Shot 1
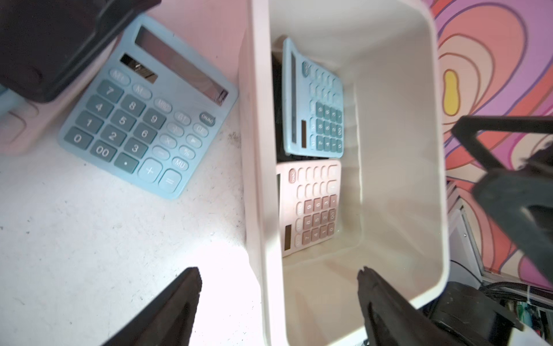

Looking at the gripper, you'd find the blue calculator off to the left in this shot.
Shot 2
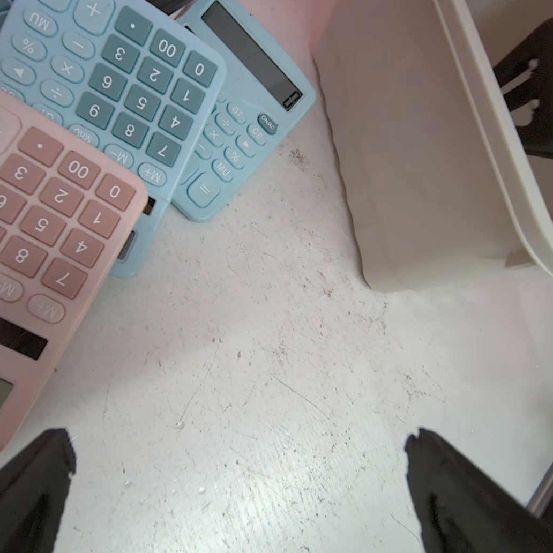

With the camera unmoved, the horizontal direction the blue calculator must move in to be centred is right.
